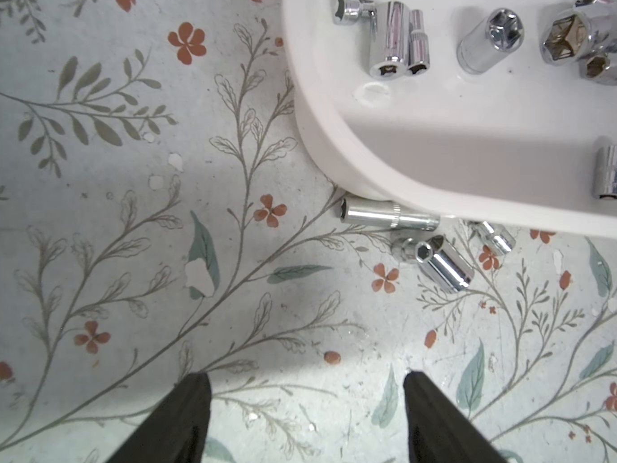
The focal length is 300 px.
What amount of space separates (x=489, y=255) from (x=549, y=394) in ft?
0.242

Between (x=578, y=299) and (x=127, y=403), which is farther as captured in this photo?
(x=578, y=299)

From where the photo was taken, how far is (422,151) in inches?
5.61

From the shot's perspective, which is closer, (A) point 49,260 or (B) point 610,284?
(A) point 49,260

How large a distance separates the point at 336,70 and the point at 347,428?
0.507 feet

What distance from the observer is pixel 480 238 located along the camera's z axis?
0.149 metres

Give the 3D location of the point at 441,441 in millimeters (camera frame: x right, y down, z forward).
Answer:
(31, 46, 73)

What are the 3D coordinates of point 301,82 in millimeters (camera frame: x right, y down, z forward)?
(-2, -35, 75)

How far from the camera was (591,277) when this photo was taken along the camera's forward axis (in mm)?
158

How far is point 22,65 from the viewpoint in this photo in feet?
0.406

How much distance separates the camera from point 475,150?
0.146 m

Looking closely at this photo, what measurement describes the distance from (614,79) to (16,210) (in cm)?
28.8

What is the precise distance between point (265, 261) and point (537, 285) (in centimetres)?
13.9

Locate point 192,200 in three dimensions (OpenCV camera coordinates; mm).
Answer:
(-51, -13, 133)

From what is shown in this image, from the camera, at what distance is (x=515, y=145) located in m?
0.148

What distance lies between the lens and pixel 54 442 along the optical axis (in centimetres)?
12.6

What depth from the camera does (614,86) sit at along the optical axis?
153mm

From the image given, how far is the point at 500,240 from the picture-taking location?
150mm

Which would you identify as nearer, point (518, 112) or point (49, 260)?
point (49, 260)

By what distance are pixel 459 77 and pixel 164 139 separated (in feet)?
0.464

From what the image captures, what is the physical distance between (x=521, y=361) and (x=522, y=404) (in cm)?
2.0
